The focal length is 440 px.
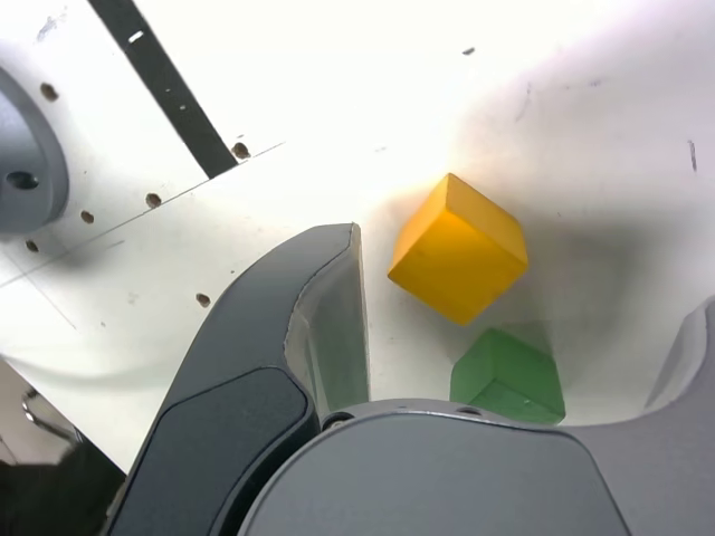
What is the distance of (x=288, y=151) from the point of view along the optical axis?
0.672 ft

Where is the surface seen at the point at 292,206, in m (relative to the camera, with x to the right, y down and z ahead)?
(-0.031, -0.032, 0.220)

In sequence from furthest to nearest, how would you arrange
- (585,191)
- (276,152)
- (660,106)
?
(276,152)
(585,191)
(660,106)

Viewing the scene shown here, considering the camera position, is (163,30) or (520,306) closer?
(163,30)

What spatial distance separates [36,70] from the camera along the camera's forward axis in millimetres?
212

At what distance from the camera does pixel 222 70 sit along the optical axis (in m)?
0.191

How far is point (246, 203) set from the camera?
0.740 ft

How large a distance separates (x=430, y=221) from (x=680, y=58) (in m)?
0.104

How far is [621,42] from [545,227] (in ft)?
0.248

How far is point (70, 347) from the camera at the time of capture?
32.9 centimetres

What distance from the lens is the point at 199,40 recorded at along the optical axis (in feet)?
0.614

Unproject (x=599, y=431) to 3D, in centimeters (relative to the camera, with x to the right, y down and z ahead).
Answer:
(3.3, 2.2, 5.7)

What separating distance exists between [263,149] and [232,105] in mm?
23

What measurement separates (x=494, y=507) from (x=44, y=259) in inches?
12.68

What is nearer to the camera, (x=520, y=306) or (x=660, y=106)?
(x=660, y=106)

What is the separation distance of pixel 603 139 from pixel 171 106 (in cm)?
19.1

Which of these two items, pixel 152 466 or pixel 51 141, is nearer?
pixel 152 466

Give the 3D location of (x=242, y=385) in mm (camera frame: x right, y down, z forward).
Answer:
(-18, 19, 72)

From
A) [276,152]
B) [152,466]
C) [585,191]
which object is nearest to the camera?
[152,466]

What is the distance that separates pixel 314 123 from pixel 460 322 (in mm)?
108

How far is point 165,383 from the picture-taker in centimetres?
32.5

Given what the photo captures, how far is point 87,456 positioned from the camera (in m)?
1.155

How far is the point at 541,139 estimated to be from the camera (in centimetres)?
17.7
